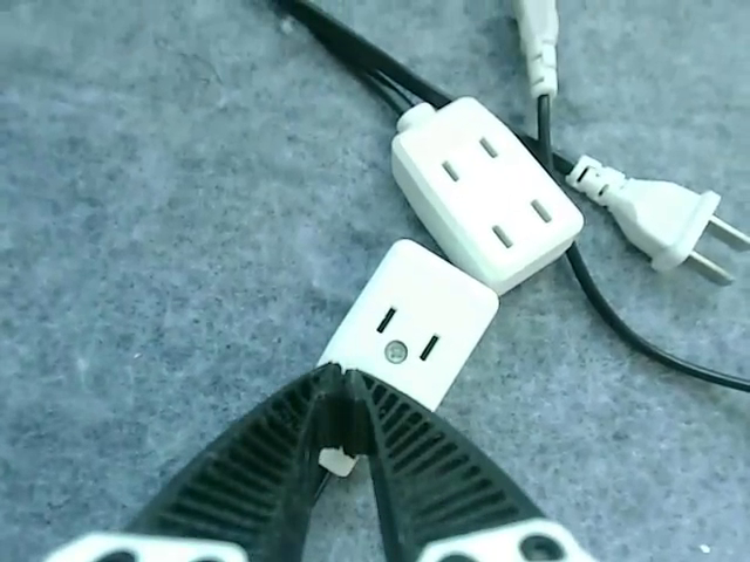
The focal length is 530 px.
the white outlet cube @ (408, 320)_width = 2.7 cm
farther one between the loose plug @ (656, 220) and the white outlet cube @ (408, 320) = the loose plug
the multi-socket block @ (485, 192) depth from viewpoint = 12.8 cm
